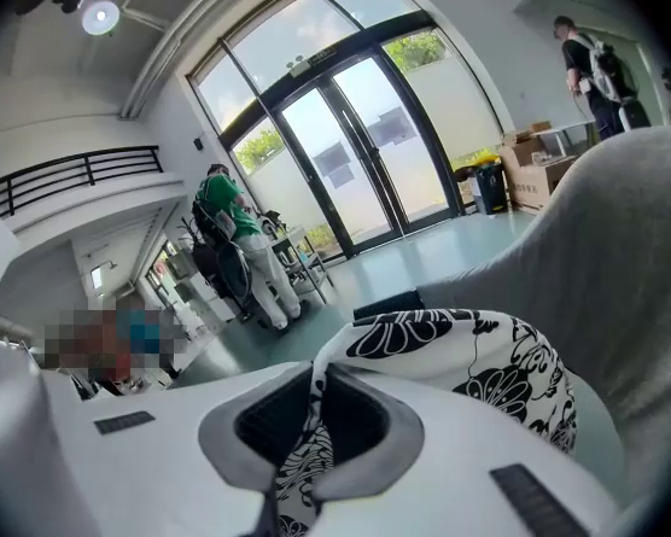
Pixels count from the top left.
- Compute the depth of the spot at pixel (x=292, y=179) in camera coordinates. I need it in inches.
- About 92 inches
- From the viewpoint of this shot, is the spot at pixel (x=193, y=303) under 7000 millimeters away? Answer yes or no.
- Yes
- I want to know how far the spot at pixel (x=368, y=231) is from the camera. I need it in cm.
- About 244 centimeters
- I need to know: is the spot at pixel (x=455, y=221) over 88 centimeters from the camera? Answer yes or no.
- Yes
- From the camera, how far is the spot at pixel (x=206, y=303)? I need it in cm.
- About 277 centimeters
